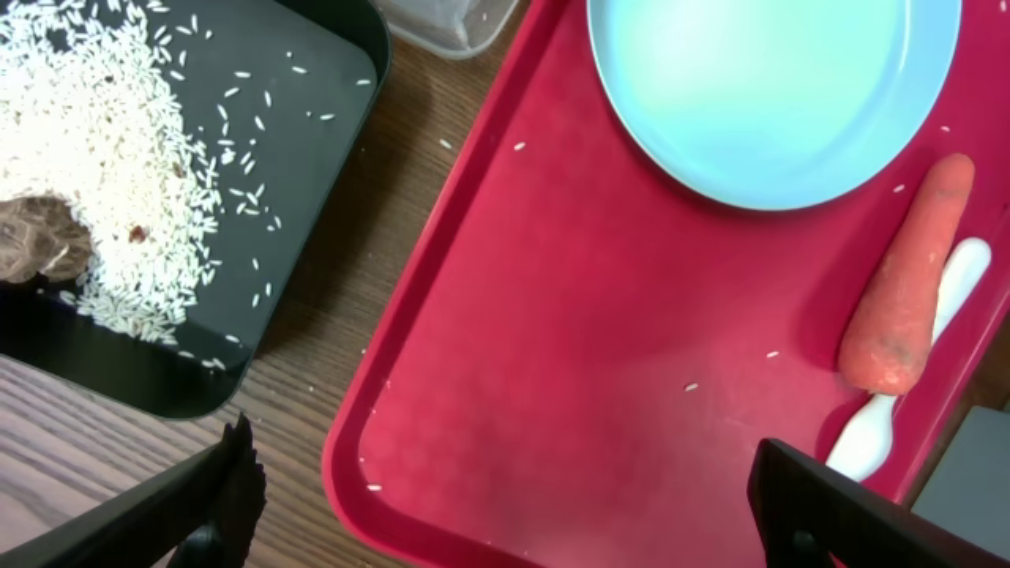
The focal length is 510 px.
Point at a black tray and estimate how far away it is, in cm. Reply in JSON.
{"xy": [332, 32], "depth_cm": 22.9}
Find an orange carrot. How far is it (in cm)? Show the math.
Position in the image: (889, 333)
Edge pixels: (871, 390), (949, 156)
Apparent size = √((949 − 871)² + (390 − 156)²) = 247 px
Physical size ≈ 13.0 cm
Distance from the camera = focal length × physical size / apparent size = 510 × 13.0 / 247 = 26.8 cm
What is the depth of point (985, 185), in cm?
28.2
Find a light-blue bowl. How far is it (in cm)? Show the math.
Position in the image: (774, 93)
Edge pixels: (613, 104), (931, 104)
Apparent size = 931 − 613 = 318 px
Physical size ≈ 16.1 cm
Distance from the camera = focal length × physical size / apparent size = 510 × 16.1 / 318 = 25.8 cm
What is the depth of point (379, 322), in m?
0.236
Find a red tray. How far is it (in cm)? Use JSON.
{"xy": [602, 291], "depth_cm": 26.1}
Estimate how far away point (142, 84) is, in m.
0.221
